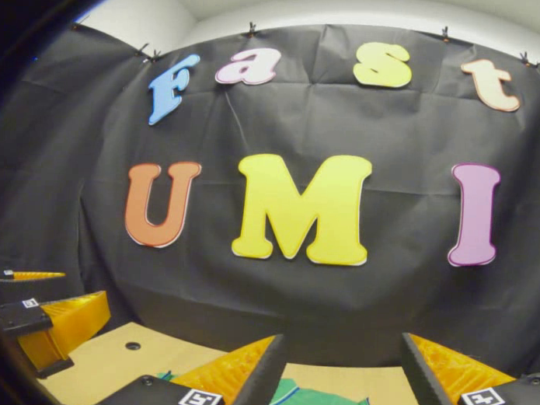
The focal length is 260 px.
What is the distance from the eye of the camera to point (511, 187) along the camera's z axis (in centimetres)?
46.7

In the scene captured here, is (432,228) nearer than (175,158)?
Yes

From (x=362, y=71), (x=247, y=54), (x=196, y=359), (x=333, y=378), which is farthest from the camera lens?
(x=247, y=54)

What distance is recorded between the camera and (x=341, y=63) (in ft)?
2.427

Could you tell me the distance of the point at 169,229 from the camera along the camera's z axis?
2.396 ft

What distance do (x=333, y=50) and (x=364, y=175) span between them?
0.596 m

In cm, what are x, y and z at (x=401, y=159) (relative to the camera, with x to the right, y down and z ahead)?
(34.6, -14.1, 59.8)

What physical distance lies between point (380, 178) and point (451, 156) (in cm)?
23.5

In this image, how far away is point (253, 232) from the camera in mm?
661

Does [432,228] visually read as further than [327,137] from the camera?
No

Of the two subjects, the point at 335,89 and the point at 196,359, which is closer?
the point at 196,359

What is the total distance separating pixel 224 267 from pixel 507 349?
95.2 cm

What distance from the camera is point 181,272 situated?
0.694 meters

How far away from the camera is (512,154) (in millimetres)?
486

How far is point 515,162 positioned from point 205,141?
3.244ft

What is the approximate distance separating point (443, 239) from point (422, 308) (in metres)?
0.221

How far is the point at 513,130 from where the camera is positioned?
1.641 feet

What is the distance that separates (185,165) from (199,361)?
658 millimetres

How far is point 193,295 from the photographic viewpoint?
2.205 feet

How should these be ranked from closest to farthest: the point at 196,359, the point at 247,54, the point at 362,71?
1. the point at 196,359
2. the point at 362,71
3. the point at 247,54

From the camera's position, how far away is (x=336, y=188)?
625 millimetres

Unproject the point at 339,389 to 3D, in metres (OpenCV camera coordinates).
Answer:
(0.133, 0.521, 0.432)

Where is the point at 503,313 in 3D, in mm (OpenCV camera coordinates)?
(653, 360, 408)
